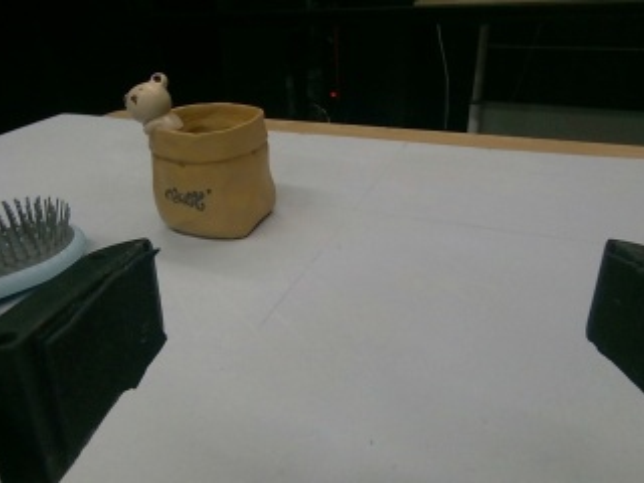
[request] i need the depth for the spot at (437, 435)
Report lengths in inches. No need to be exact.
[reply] roughly 7 inches
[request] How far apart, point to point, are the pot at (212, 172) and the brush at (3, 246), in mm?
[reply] roughly 132 millimetres
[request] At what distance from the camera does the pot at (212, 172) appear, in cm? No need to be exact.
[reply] roughly 28 centimetres
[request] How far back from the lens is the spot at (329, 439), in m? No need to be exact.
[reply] roughly 0.17 metres
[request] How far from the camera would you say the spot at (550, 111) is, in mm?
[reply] roughly 1529 millimetres
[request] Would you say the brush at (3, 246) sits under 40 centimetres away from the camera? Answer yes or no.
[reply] yes
